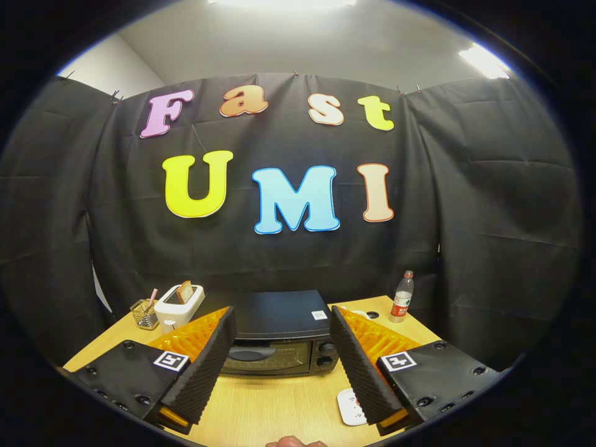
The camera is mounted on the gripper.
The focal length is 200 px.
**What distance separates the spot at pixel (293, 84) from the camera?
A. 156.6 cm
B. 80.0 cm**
B

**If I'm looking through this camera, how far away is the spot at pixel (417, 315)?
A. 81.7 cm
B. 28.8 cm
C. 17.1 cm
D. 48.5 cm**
A

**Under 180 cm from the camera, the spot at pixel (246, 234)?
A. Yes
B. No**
A

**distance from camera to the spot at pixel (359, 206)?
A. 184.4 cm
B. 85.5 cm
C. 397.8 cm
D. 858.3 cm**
B

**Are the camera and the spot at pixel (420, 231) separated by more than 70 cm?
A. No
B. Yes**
B

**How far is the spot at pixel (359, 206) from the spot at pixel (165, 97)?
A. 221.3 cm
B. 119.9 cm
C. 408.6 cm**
B

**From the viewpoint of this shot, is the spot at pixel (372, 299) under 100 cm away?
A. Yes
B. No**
A

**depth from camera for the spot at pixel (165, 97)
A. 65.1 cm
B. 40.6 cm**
A

